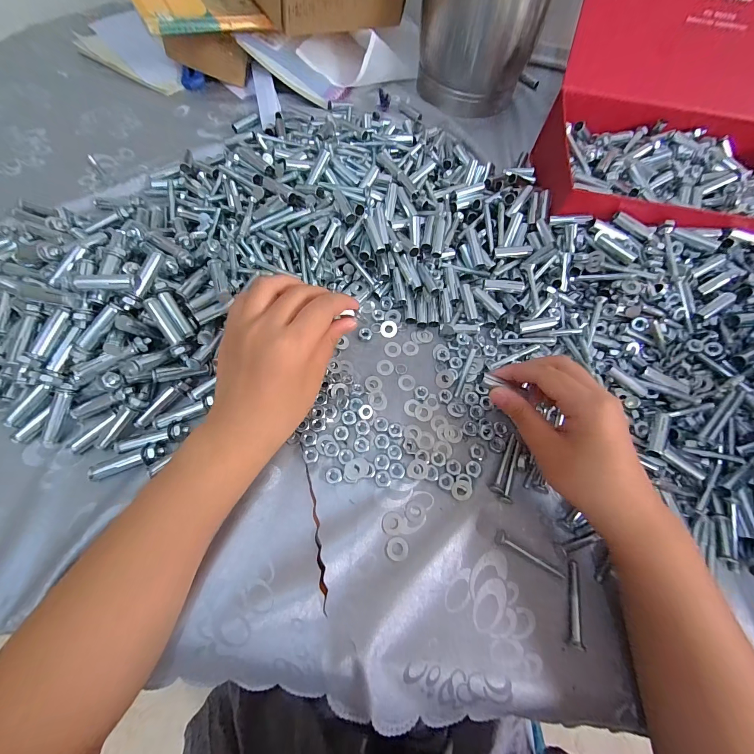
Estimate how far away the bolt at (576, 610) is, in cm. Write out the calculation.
Endpoints: (570, 560), (576, 647)
Actual size ≈ 6.5 cm
Apparent size = √((576 − 570)² + (647 − 560)²) = 87 px
Focal length ≈ 330 px
Distance = focal length × actual size ÷ apparent size = 330 × 6.5 ÷ 87 = 24.7 cm
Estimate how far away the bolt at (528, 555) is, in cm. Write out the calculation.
Endpoints: (496, 534), (564, 579)
Actual size ≈ 6.3 cm
Apparent size = √((564 − 496)² + (579 − 534)²) = 82 px
Distance = focal length × actual size ÷ apparent size = 330 × 6.3 ÷ 82 = 25.4 cm
